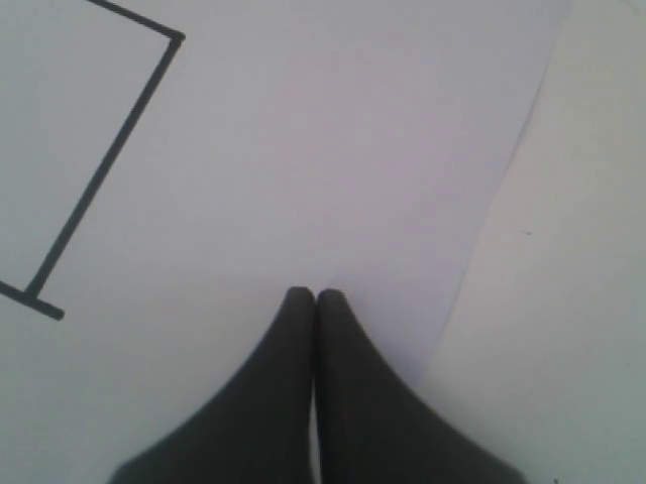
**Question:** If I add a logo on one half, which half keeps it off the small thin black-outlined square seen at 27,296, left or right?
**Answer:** Right

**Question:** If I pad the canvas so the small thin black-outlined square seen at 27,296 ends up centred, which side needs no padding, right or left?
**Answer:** Right

